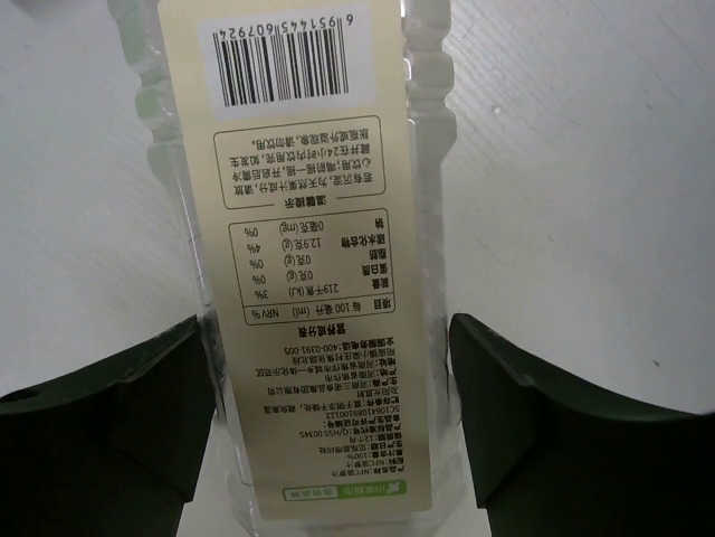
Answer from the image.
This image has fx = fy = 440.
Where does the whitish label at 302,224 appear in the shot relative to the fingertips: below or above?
Above
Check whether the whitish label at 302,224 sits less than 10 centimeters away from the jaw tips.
Yep
